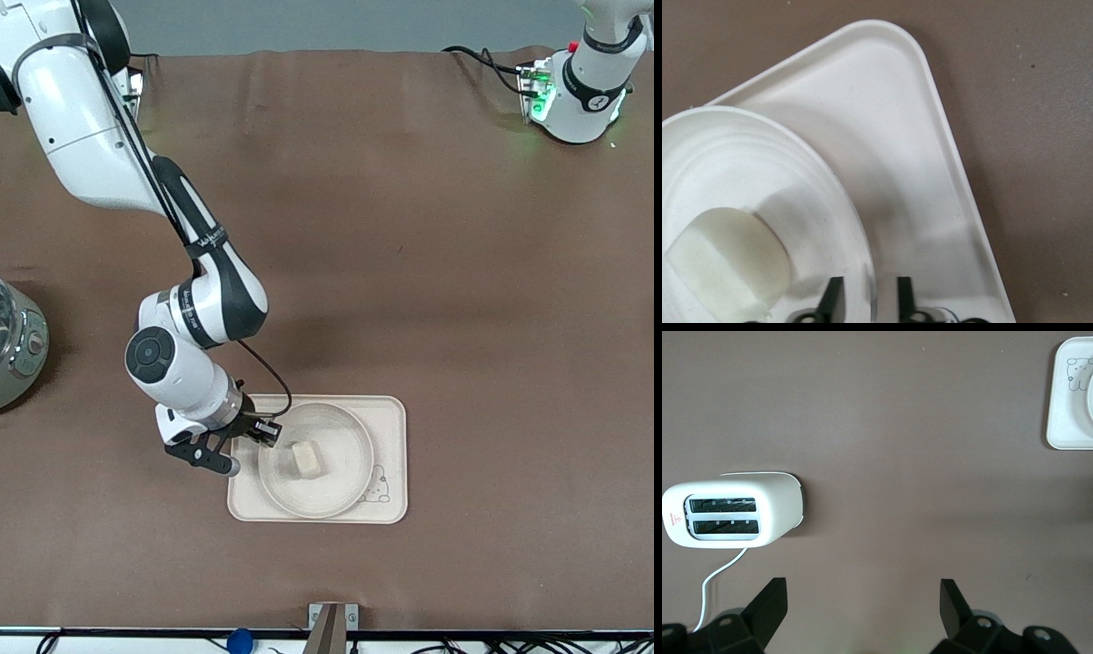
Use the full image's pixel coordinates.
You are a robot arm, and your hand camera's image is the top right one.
In order to align with the plate at (737, 147), should the arm translate left or right? Reply in plain English.
=> Should be left.
In your own frame, how far and which ways do you need to move to touch the tray at (888, 108)? Reply in plain English.
=> Head 1.0 centimeters to the right, 9.8 centimeters up and 1.3 centimeters forward.
Vertically, in the tool's frame, how far is it from the tool tip's line to the bun at (729, 264)? Reply in plain English.
=> It's 2.0 centimeters up.
How far forward, along the gripper's axis, is the plate at (737, 147) from the tips of the jaws? Reply in plain English.
=> Roughly 2.8 centimeters.
On which side, left or right, of the fingers is the bun at (729, 264)? Reply in plain English.
=> The answer is left.
